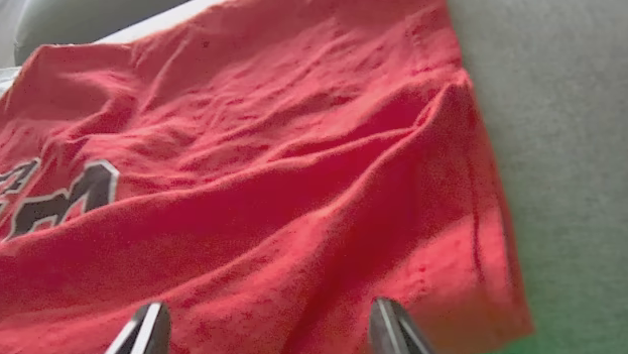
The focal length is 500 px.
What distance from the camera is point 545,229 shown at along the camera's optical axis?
6.00 inches

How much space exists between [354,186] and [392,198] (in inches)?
0.47

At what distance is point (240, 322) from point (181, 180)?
0.269 ft

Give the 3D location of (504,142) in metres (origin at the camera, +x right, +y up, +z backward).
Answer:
(0.062, 0.010, -0.177)

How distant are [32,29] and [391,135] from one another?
568 millimetres

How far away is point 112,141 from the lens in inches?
8.78

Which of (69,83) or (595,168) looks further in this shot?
(69,83)

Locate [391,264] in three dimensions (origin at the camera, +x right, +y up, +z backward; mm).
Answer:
(22, -25, -144)

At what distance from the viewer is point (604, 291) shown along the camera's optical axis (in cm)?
13.6

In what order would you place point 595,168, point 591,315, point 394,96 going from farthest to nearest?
point 394,96, point 595,168, point 591,315

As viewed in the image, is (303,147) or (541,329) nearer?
(541,329)

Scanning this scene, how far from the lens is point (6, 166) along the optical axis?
0.886ft

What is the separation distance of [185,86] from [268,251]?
0.448 ft

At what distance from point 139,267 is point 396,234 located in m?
0.094

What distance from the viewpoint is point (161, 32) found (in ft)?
0.939

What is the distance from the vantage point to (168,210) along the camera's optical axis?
0.178 metres

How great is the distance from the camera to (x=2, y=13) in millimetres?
1904

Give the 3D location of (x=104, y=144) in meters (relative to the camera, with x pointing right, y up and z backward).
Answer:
(-0.094, 0.015, -0.223)

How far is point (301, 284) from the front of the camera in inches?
5.48

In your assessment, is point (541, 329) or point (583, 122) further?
point (583, 122)

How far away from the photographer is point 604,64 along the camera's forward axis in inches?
7.35

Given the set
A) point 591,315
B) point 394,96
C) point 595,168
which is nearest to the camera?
point 591,315
